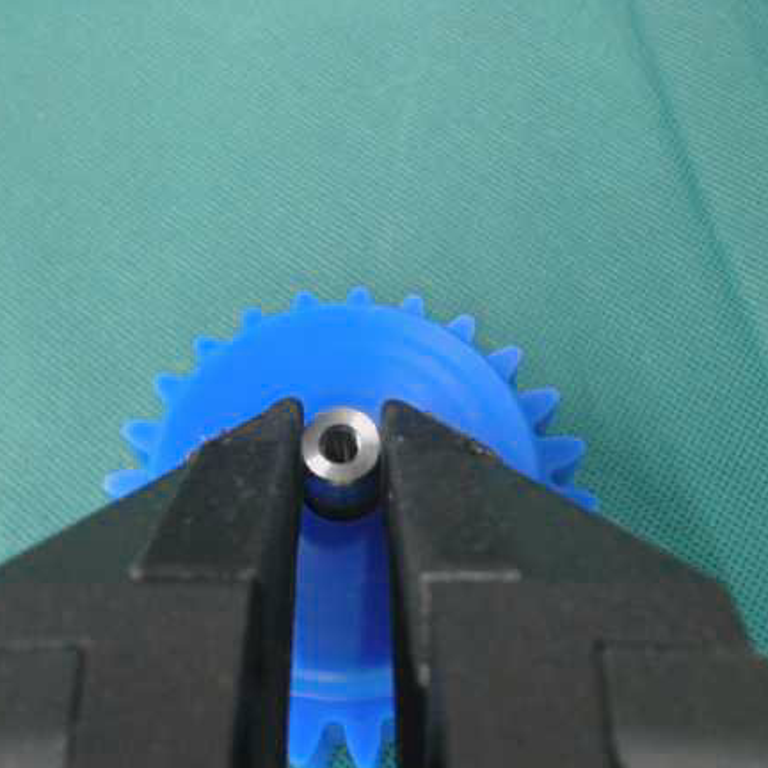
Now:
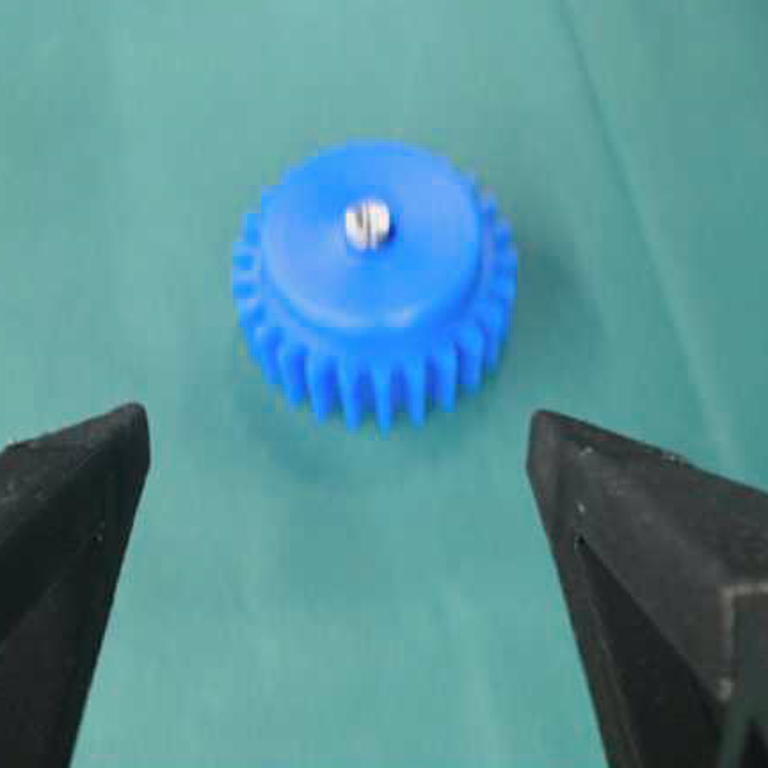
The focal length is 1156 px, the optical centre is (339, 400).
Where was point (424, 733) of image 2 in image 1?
out of view
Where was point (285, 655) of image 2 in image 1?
out of view
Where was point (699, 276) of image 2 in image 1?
out of view
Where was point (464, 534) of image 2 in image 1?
out of view
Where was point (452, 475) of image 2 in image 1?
out of view
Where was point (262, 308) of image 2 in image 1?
hidden
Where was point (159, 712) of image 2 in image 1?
out of view
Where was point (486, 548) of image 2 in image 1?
out of view
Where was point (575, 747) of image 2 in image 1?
out of view
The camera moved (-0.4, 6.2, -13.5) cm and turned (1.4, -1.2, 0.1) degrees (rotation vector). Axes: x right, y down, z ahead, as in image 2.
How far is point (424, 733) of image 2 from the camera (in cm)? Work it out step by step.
Match in image 1: out of view, so can't triangulate
Estimated depth ≈ 29.2 cm
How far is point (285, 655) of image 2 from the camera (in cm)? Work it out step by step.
Match in image 1: out of view, so can't triangulate
Estimated depth ≈ 30.2 cm
